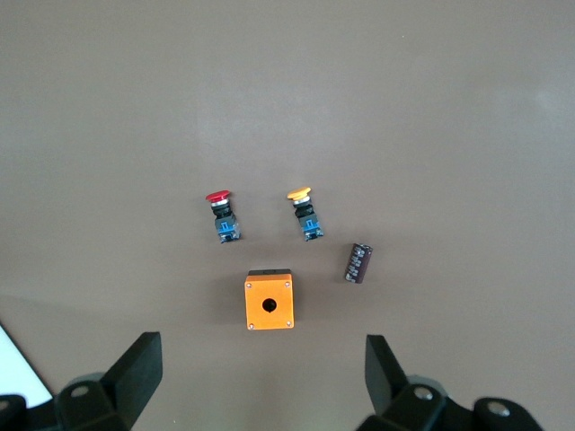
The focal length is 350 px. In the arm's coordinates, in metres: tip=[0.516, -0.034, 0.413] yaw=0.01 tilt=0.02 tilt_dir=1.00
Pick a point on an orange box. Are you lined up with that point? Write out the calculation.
Orange box: pixel (270, 303)
Going straight down, the gripper lands at: (278, 227)
Offset right in the picture ≈ -0.013 m
Offset up in the picture ≈ -0.115 m
Picture right, in the arm's axes = (cos(yaw), sin(yaw)) = (cos(0.01), sin(0.01)) = (1.000, 0.010)
Picture up, in the arm's axes = (-sin(yaw), cos(yaw)) = (-0.010, 1.000)
Move = offset right · picture right + offset up · picture up = -0.013 · (1.000, 0.010) + (-0.115) · (-0.010, 1.000) = (-0.012, -0.115) m
Goal = tip + move = (0.516, -0.034) + (-0.012, -0.115) = (0.504, -0.149) m
Distance to move = √((-0.012)² + (-0.115)²) = 0.116 m
Lined up (within 0.02 m)? 0.116 ≥ 0.02, so no
